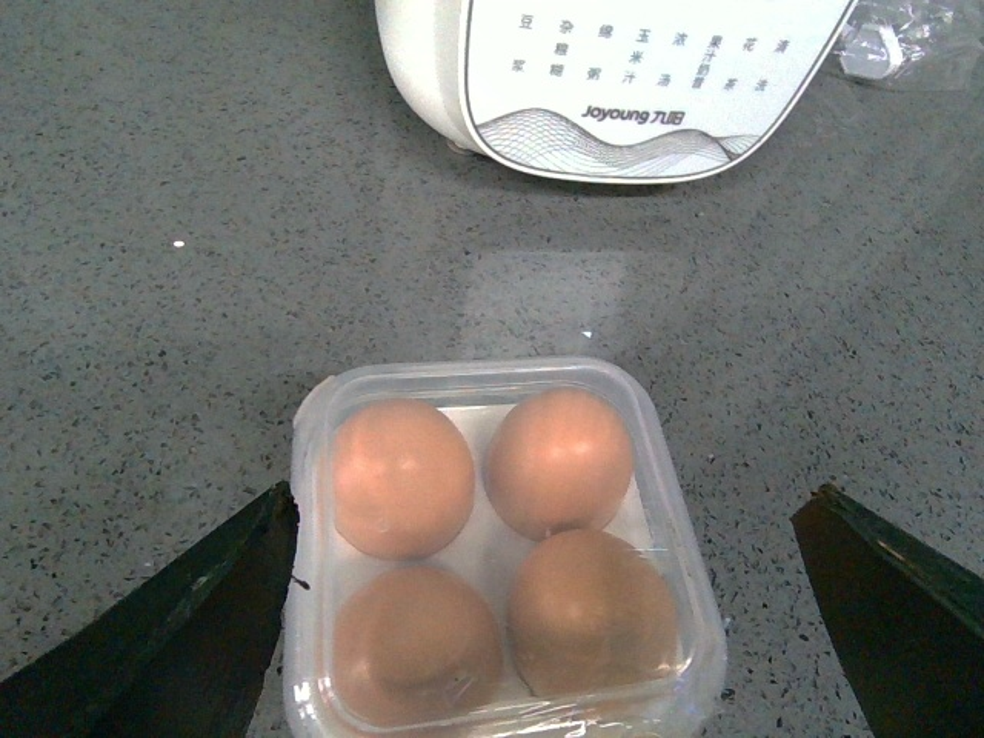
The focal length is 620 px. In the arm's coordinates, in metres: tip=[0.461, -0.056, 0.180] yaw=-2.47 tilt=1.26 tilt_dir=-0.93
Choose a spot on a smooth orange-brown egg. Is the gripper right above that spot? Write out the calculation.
Smooth orange-brown egg: at (558, 462)
Going straight down, the gripper lands at: (507, 617)
Gap right in the picture ~ 0.012 m
Gap up in the picture ~ 0.035 m
Picture right, in the arm's axes = (cos(yaw), sin(yaw)) = (cos(-2.47), sin(-2.47)) = (-0.783, -0.622)
Picture up, in the arm's axes = (-sin(yaw), cos(yaw)) = (0.622, -0.783)
Move = gap right * picture right + gap up * picture up = 0.012 * (-0.783, -0.622) + 0.035 * (0.622, -0.783) = (0.012, -0.035) m
Goal = tip + move = (0.461, -0.056) + (0.012, -0.035) = (0.473, -0.091) m
Length of the move = sqrt(0.012**2 + (-0.035)**2) = 0.037 m
Lined up (within 0.02 m)? 0.037 >= 0.02, so no
